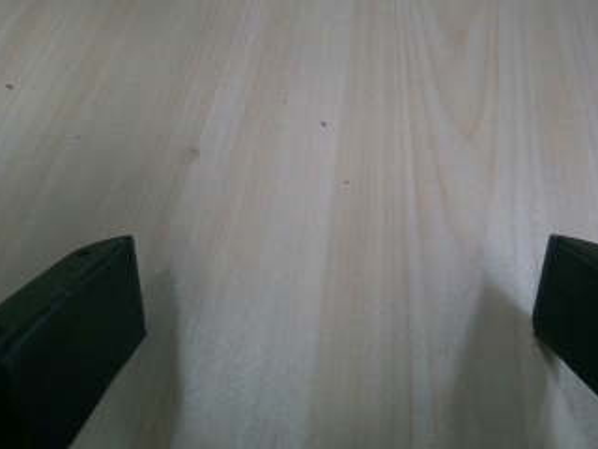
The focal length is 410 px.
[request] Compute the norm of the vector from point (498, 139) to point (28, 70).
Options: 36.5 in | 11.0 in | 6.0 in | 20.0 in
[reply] 6.0 in
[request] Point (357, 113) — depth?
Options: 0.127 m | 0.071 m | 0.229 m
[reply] 0.127 m
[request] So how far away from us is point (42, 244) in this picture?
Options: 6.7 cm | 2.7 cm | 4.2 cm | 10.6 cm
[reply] 10.6 cm
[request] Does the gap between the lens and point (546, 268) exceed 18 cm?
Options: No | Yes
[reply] No
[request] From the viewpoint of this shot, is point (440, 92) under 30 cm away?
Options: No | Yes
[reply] Yes
